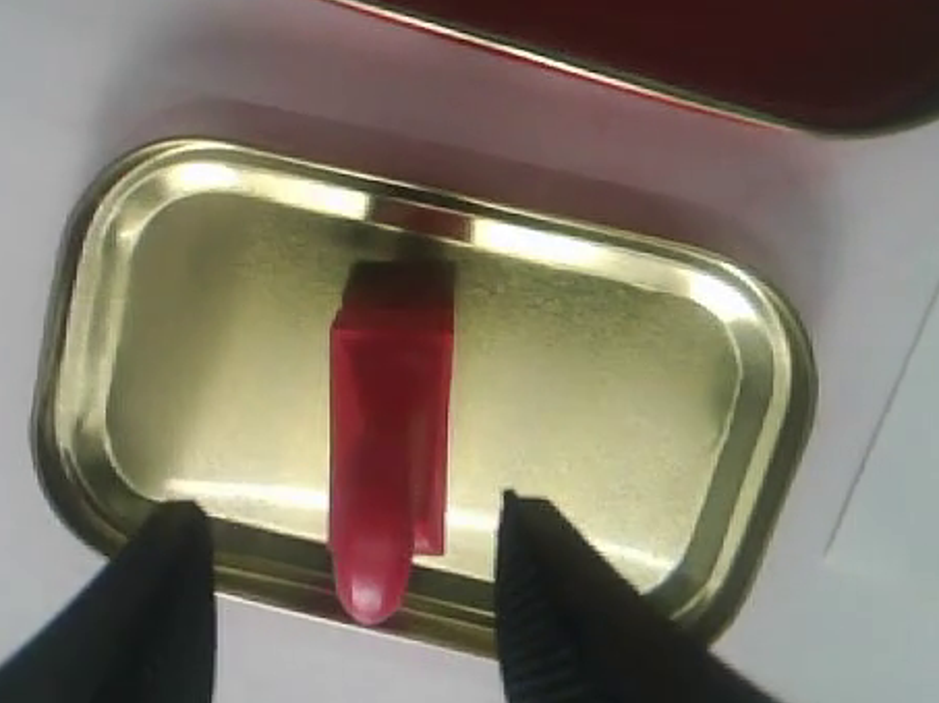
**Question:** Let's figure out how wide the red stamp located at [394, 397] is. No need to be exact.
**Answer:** Approximately 2 cm

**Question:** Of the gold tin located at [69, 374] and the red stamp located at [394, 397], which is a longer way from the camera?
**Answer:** The gold tin

